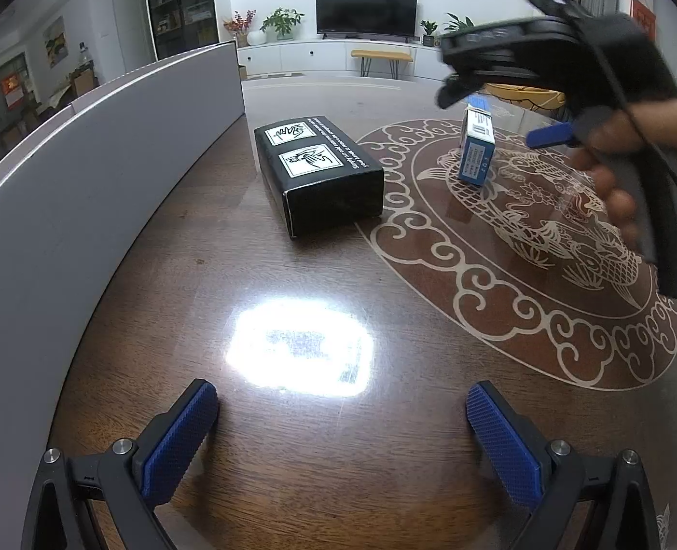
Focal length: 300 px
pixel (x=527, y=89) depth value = 1.273 metres
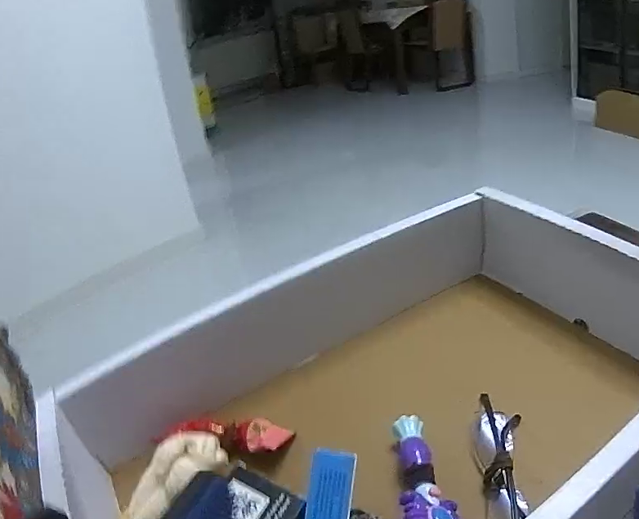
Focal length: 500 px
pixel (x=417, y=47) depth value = 3.983 metres
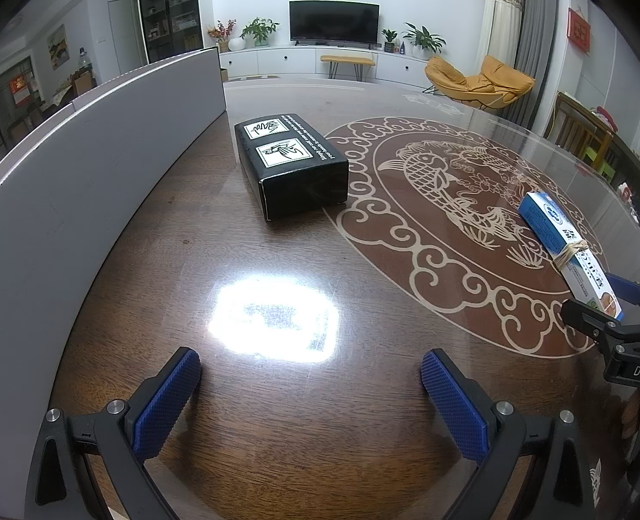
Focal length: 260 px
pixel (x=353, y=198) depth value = 0.196 metres
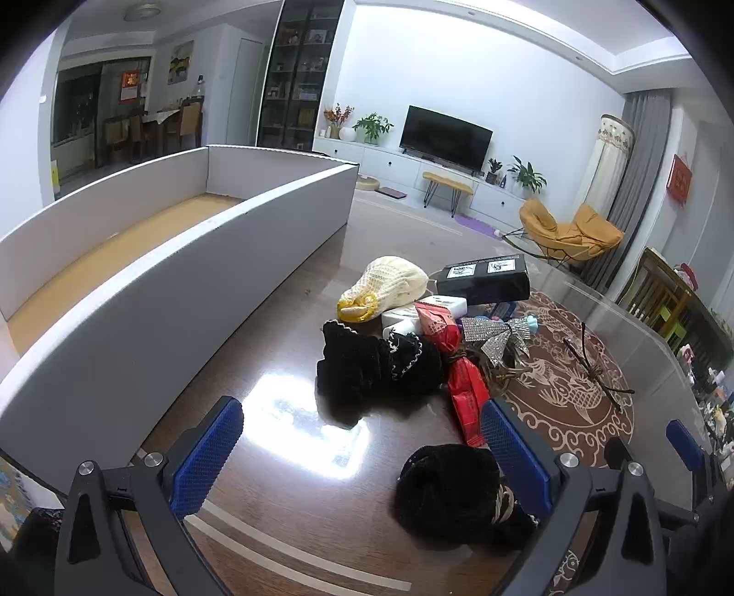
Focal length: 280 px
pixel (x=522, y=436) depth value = 0.080 metres
